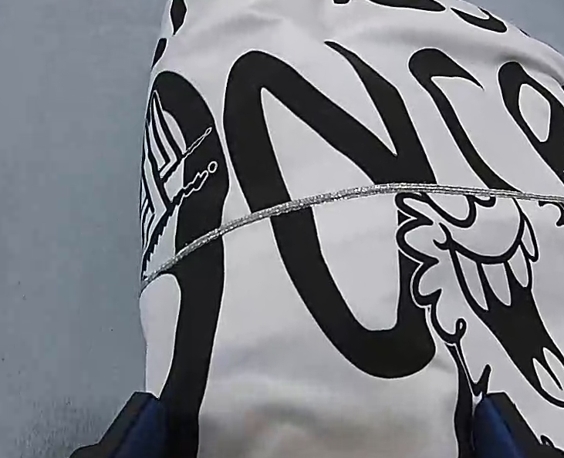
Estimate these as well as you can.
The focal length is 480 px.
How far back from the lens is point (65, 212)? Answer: Point (65, 212) sits about 22 cm away.
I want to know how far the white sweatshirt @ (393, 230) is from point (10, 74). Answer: 26 cm or so.
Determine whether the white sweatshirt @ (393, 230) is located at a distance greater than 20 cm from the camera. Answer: No
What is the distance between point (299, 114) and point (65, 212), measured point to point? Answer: approx 13 cm
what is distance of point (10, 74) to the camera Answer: Its depth is about 26 cm.
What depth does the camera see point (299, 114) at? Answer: Roughly 16 cm from the viewpoint.
